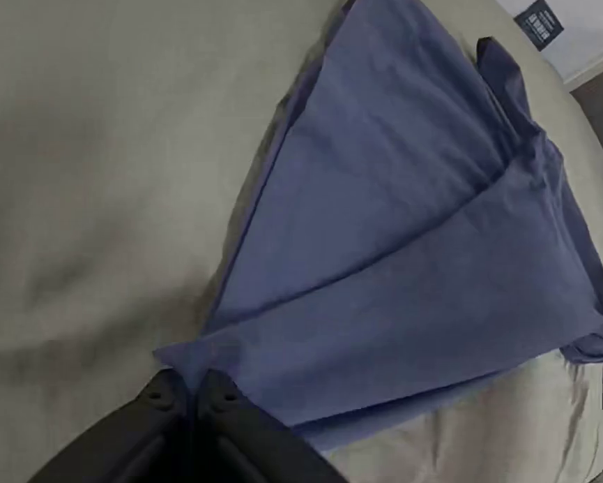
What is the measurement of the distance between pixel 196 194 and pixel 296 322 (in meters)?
0.065

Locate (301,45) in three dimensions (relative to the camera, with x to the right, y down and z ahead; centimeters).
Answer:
(0.5, -11.8, 22.3)

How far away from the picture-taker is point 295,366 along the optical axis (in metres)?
0.152

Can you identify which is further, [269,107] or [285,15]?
[285,15]

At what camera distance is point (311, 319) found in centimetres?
16.2

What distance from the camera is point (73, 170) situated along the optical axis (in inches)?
4.85

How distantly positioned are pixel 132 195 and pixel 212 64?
0.082 m

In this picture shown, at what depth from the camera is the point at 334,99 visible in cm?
21.0

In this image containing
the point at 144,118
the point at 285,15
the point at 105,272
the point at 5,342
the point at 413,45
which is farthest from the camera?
the point at 413,45

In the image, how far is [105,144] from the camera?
0.436 feet

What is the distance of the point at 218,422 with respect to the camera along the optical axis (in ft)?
0.263

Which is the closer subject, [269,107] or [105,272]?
[105,272]

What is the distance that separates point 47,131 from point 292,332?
12.2 centimetres

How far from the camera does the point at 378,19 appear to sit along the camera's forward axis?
25.4 cm

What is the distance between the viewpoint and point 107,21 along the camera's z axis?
145 mm

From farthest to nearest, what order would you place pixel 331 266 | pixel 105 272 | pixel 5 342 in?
pixel 331 266, pixel 105 272, pixel 5 342

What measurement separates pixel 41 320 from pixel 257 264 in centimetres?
8.6

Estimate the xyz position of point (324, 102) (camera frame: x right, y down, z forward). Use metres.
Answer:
(0.014, -0.073, 0.203)

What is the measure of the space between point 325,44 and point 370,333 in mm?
173

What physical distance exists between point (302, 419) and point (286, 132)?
5.05 inches

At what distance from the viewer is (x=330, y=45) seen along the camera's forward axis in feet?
0.739

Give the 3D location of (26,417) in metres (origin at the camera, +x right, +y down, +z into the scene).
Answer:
(-0.082, 0.059, 0.096)

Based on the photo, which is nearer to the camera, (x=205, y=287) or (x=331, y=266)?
(x=205, y=287)
